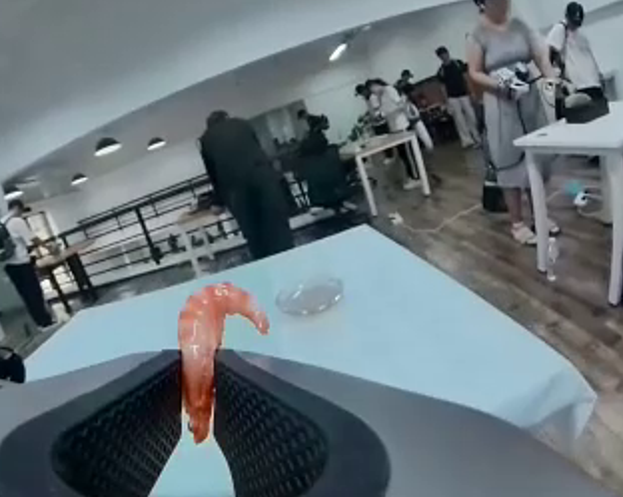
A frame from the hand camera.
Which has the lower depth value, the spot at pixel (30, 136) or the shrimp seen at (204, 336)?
shrimp seen at (204, 336)
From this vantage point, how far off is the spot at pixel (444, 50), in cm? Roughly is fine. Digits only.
432
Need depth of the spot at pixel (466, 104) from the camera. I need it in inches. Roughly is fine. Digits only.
182
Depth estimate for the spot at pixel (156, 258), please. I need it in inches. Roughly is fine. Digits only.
137
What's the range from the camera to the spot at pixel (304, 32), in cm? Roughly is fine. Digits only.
306
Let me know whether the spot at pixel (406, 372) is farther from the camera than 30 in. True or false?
False
